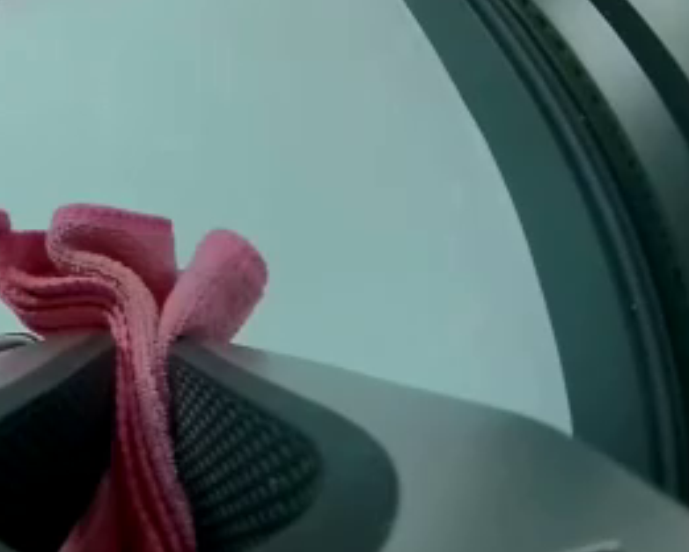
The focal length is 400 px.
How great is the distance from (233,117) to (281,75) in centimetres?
4.6

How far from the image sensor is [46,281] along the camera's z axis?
0.10 meters

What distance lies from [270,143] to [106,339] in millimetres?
168

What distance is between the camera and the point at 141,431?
10.3 cm

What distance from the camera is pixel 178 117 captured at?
0.23 metres

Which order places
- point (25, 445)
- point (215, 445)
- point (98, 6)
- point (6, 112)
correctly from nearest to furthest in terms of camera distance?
1. point (25, 445)
2. point (215, 445)
3. point (6, 112)
4. point (98, 6)

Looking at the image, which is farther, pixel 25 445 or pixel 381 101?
pixel 381 101

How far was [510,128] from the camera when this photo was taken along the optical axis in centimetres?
21.7

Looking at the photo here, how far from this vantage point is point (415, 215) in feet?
0.76

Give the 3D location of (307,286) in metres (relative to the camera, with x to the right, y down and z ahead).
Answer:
(-0.019, 0.006, 0.217)

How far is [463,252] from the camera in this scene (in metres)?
0.23

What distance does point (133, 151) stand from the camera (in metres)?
0.22

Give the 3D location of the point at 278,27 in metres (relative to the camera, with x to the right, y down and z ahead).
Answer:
(-0.035, -0.177, 0.255)

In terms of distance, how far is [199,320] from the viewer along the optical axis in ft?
0.38

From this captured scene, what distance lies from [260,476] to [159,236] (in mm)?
70

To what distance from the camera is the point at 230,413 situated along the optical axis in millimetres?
87

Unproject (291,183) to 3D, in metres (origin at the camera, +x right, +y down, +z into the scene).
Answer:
(-0.028, -0.051, 0.228)

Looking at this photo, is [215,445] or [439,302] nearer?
[215,445]

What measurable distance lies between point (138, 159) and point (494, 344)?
226 mm

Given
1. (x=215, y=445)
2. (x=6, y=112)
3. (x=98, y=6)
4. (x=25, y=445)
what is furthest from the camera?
(x=98, y=6)

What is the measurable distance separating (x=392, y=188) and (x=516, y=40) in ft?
0.33

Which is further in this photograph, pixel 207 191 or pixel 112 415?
pixel 207 191

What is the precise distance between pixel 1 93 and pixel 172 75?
0.16 metres
